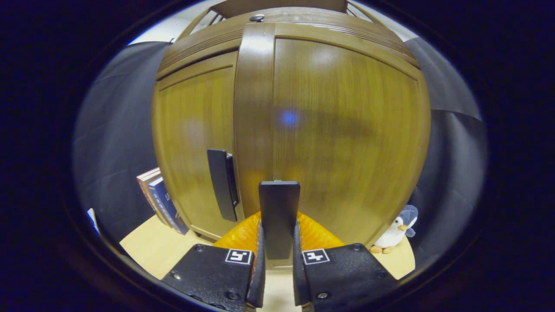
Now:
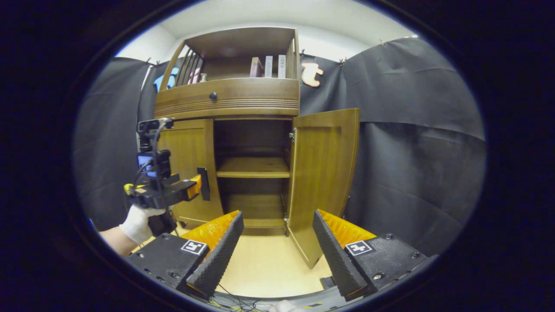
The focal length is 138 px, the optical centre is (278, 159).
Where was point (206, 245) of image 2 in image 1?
on the gripper
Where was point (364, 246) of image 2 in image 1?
on the gripper
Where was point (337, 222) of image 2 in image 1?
on the gripper
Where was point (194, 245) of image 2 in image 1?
on the gripper
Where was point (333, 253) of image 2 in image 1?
on the gripper
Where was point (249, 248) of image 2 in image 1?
hidden
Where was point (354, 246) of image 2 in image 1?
on the gripper
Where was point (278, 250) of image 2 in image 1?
hidden
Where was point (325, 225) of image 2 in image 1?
on the gripper
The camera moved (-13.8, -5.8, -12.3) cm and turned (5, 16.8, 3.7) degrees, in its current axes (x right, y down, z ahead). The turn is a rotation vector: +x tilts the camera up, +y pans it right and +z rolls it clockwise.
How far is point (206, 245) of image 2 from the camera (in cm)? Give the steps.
Match in image 1: it moves with the camera, so can't triangulate
Depth by eye ≈ 6.9 cm
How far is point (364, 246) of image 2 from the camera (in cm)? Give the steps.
Match in image 1: it moves with the camera, so can't triangulate
Depth by eye ≈ 6.2 cm
